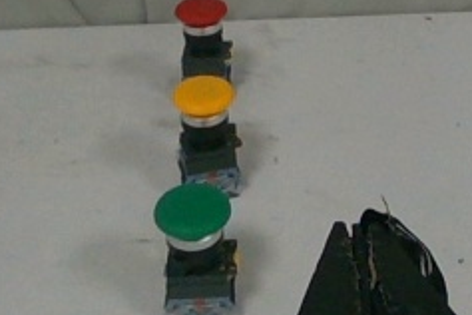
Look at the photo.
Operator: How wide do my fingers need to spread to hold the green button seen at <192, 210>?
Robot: 3.7 cm.
